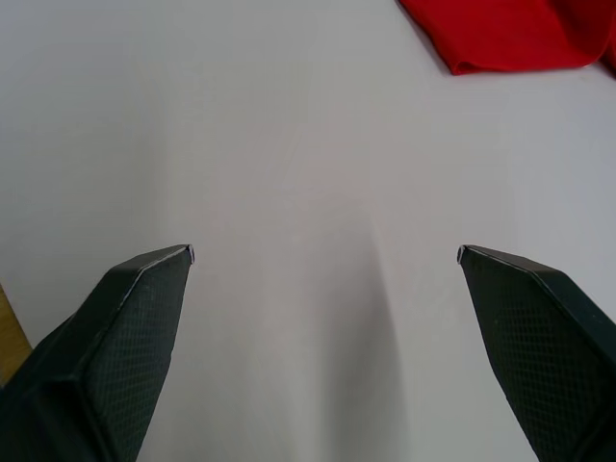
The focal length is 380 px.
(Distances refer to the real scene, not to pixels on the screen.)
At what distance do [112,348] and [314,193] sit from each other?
0.089 meters

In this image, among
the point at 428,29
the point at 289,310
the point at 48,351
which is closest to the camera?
the point at 48,351

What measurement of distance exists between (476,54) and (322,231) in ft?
0.486

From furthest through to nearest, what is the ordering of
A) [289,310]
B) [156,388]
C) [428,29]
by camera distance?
[428,29], [289,310], [156,388]

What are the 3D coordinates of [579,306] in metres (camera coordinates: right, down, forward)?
(0.045, 0.013, 0.062)

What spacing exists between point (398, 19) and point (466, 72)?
0.047 metres

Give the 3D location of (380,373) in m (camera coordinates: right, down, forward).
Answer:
(0.021, 0.042, 0.109)

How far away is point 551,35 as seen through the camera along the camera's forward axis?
0.787 feet

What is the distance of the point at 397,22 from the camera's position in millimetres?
201

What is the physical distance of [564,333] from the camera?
61 millimetres

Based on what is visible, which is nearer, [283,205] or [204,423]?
[204,423]

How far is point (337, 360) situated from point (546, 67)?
21.6cm

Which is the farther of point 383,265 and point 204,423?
point 383,265

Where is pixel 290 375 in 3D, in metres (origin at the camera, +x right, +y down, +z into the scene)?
(-0.005, 0.041, 0.103)

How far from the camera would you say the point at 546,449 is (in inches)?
2.55

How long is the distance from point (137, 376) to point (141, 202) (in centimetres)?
6.4

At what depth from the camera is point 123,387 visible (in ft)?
0.202

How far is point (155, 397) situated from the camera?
0.250ft

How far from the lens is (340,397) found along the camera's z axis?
4.10 inches

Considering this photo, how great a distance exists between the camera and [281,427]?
9.6cm

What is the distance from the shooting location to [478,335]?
11.9cm

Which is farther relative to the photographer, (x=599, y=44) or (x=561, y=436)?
(x=599, y=44)
